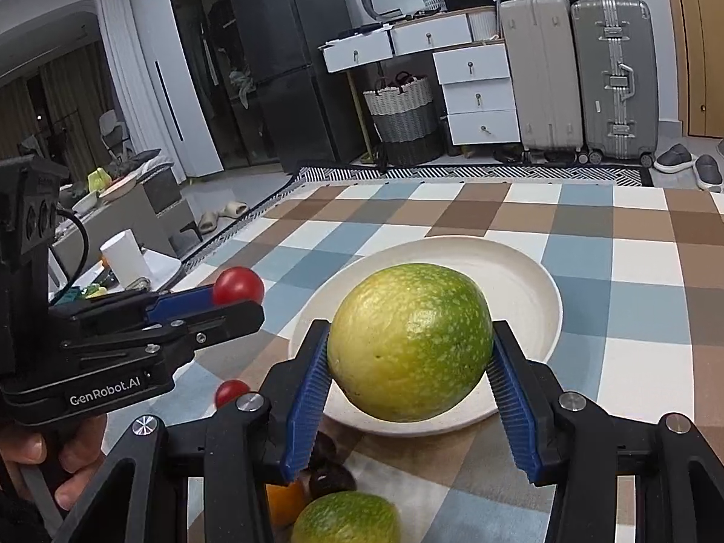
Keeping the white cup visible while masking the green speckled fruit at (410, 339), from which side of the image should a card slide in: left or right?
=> right
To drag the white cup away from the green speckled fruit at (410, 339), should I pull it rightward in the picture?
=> no
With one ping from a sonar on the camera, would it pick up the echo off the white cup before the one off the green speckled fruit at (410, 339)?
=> no
